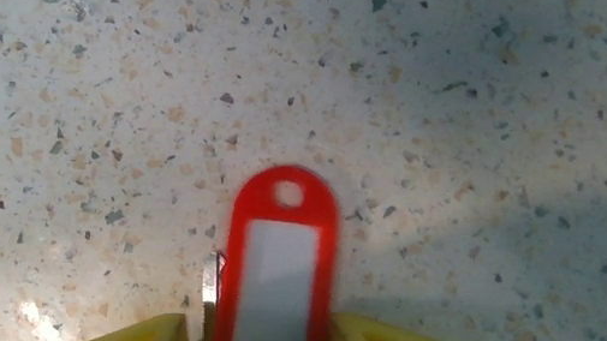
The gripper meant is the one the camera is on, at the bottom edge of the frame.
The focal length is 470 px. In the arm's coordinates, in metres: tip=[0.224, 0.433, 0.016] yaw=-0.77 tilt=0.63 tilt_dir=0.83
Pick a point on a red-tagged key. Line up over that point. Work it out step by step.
Red-tagged key: pixel (273, 285)
Spot straight below the gripper: (257, 337)
Offset right in the picture ~ 0.004 m
Offset up in the picture ~ 0.011 m
Picture right, in the arm's axes = (cos(yaw), sin(yaw)) = (cos(-0.77), sin(-0.77)) = (0.718, -0.696)
Picture up, in the arm's axes = (-sin(yaw), cos(yaw)) = (0.696, 0.718)
Move = offset right * picture right + offset up * picture up = 0.004 * (0.718, -0.696) + 0.011 * (0.696, 0.718) = (0.011, 0.005) m
New position = tip + move = (0.224, 0.433) + (0.011, 0.005) = (0.235, 0.438) m
Distance to move = sqrt(0.011**2 + 0.005**2) = 0.012 m
Already lined up (within 0.02 m)? 0.012 < 0.02, so yes
